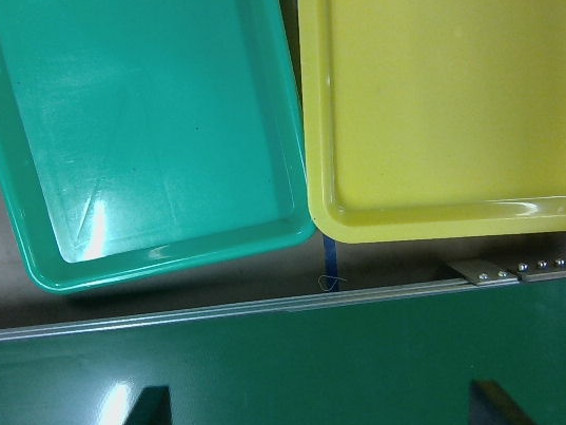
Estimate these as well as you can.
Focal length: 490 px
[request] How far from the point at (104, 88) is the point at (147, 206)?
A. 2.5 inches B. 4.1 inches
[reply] B
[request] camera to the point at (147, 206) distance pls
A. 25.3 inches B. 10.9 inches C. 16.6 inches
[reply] C
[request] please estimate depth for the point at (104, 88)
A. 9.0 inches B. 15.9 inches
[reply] B
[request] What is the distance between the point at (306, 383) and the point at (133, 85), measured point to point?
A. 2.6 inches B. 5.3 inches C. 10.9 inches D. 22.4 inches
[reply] C
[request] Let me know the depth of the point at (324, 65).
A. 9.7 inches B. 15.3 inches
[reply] B
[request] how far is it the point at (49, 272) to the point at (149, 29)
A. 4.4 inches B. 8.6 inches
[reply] B
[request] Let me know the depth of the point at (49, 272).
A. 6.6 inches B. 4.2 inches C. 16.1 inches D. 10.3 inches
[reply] C
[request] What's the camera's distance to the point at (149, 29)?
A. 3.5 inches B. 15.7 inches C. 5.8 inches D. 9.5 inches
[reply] B
